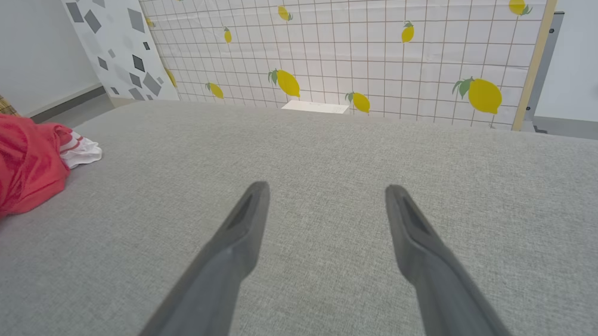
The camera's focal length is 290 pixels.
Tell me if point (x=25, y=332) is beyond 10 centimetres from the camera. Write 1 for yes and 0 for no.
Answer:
1
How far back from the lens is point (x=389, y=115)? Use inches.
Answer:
35.1 inches
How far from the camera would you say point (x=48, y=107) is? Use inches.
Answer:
68.9 inches
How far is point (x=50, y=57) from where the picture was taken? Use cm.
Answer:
170.5 centimetres
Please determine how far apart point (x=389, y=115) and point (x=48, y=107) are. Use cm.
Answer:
195.3 centimetres
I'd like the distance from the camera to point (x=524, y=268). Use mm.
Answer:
167 millimetres
